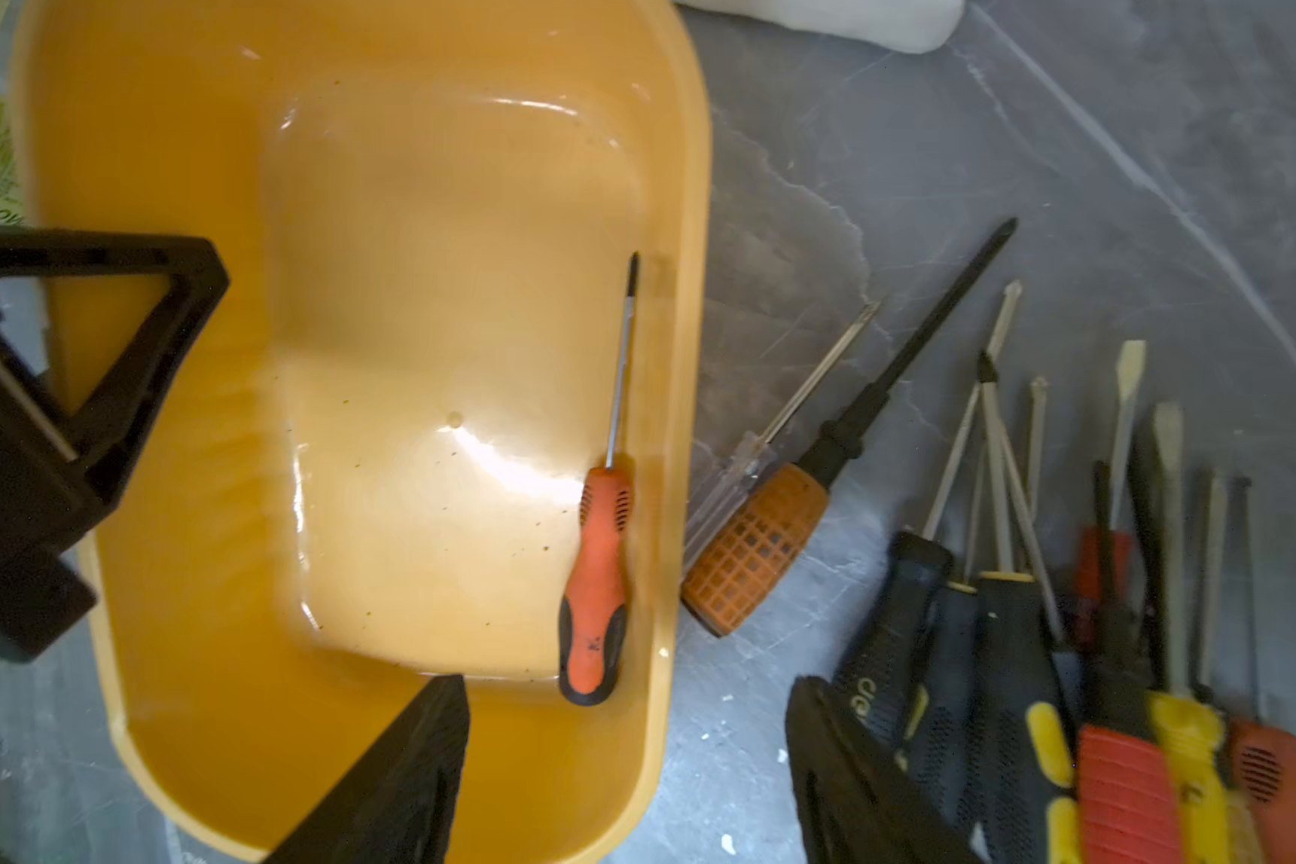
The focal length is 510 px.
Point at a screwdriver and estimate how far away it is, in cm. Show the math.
Location: (754, 548)
Endpoints: (698, 619), (1017, 221)
Size in pixels = sqrt((1017 - 698)**2 + (619 - 221)**2) = 510 px
True size ~ 18.5 cm
Depth = focal length * true size / size in pixels = 510 * 18.5 / 510 = 18.5 cm
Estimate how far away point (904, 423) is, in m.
0.197
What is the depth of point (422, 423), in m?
0.199
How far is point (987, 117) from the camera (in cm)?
20.2
